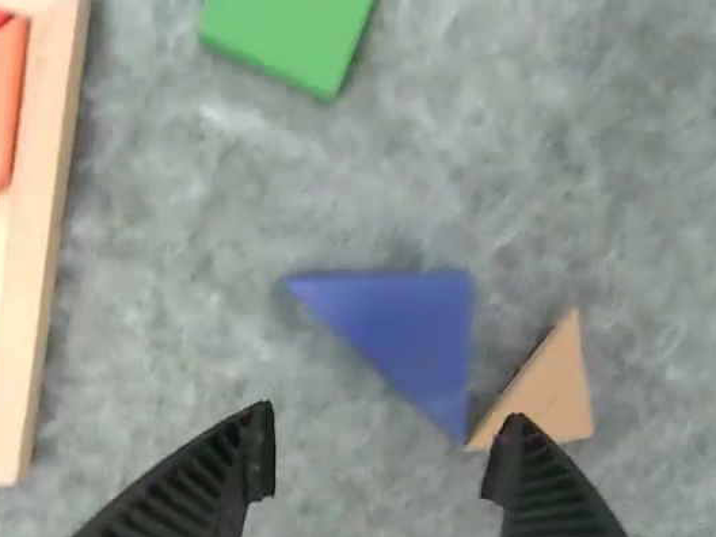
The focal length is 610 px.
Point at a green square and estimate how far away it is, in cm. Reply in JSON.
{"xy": [289, 38], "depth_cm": 14.1}
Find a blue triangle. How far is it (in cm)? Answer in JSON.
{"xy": [396, 332], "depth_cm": 16.0}
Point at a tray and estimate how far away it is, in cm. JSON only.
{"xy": [38, 273], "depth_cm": 14.6}
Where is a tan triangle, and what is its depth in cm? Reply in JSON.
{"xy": [547, 385], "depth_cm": 16.8}
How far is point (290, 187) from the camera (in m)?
0.156
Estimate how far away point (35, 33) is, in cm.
13.5
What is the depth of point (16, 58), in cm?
13.9
